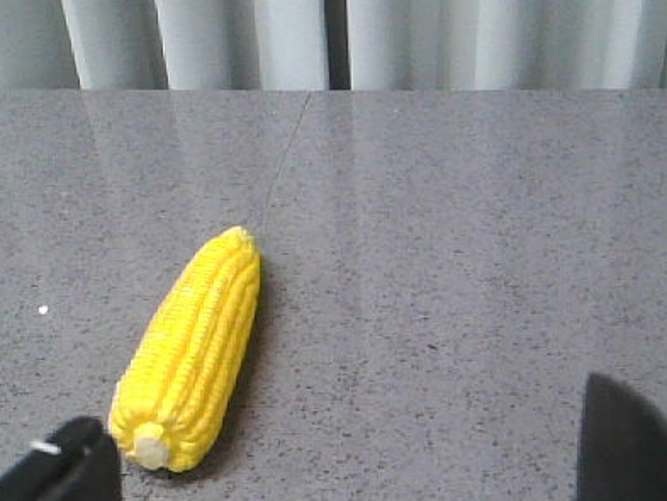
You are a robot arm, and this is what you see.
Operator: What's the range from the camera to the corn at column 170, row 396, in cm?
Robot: 36.0 cm.
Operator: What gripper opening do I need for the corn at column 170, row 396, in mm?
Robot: 47 mm.
